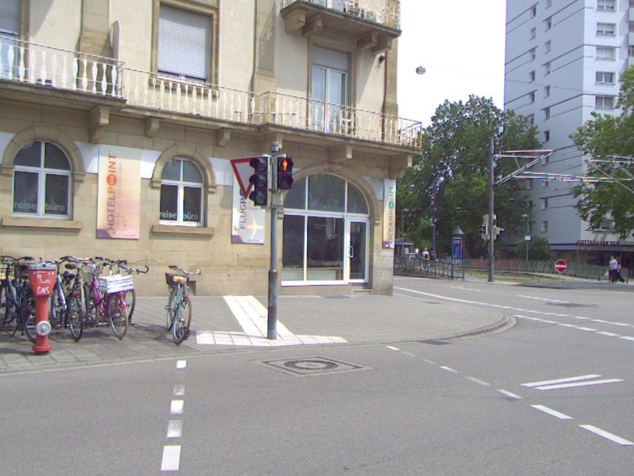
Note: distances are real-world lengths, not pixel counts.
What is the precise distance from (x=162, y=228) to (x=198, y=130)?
279 cm

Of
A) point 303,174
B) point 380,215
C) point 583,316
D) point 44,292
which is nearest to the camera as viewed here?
point 44,292

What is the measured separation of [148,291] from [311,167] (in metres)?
6.31

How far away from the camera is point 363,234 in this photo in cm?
1979

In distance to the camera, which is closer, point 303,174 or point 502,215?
point 303,174

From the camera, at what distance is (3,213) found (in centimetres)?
1252

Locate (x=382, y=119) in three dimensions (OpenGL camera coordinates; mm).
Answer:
(2128, 3766, -19875)

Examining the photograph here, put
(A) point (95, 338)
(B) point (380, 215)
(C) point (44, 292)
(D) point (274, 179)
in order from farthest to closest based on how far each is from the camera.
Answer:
(B) point (380, 215) → (D) point (274, 179) → (A) point (95, 338) → (C) point (44, 292)

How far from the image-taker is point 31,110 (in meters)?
12.9

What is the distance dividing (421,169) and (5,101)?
71.6m

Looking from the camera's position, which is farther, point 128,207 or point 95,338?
point 128,207

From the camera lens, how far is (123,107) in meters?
13.8

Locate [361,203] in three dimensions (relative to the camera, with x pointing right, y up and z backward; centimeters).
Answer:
(143, 110, -1986)

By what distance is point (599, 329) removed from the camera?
1280cm

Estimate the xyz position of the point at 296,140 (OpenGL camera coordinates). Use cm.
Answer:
(-64, 281, -1765)

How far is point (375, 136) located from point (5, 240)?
11.0m

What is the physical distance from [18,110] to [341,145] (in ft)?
29.8

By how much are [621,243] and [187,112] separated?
6760 cm

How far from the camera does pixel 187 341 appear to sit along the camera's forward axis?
29.6ft

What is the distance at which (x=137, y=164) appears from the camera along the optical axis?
576 inches

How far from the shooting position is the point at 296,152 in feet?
58.2

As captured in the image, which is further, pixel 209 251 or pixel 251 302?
pixel 209 251

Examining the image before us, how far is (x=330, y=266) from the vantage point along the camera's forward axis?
750 inches
